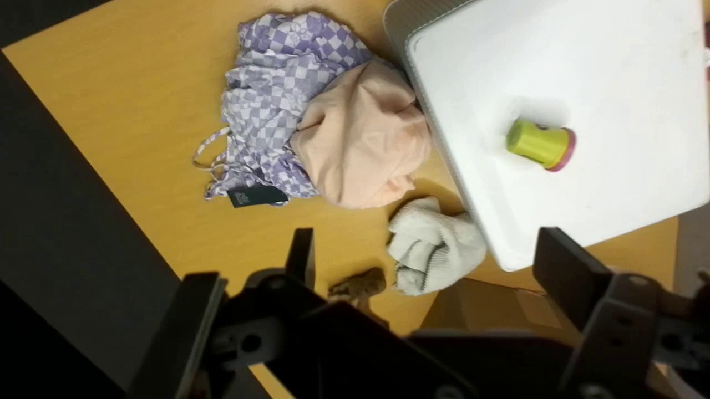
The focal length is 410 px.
Compute the depth of the peach shirt @ (363, 136) in camera coordinates. In centimetres, please. A rough figure will do. Tell me briefly. The camera is 48 centimeters from the peach shirt @ (363, 136).
how far away is the dark tag @ (258, 195) from the camera in this shot
In centimetres, please. A rough figure will do. Tell me briefly. Roughly 67 centimeters.
Of the two, the yellow container @ (536, 143) and the purple checkered garment @ (277, 83), which one is farther back? Tell me briefly. The more distant is the purple checkered garment.
In this picture, how far from the camera is the cardboard box @ (477, 302) (centimetres)? A rough figure will do. Tell me briefly. It's 75 centimeters away.
What's the distance from my viewpoint to the pale knit cloth @ (435, 244) (centimetres)? A rough figure will do. Tell me briefly. The depth is 70 centimeters.
Which is nearer to us in this shot, the upside-down white basket @ (626, 83) or the brown plush animal @ (360, 282)? Tell me briefly. The upside-down white basket, by the look of it.
Need depth of the surface at (619, 336) from the camera. In centimetres, please. A rough figure will do. Tell me briefly. 9 centimeters from the camera.
How far from the camera would you say the surface at (663, 352) is (centimetres)? A rough figure will do. Tell me briefly. Maybe 11 centimeters.
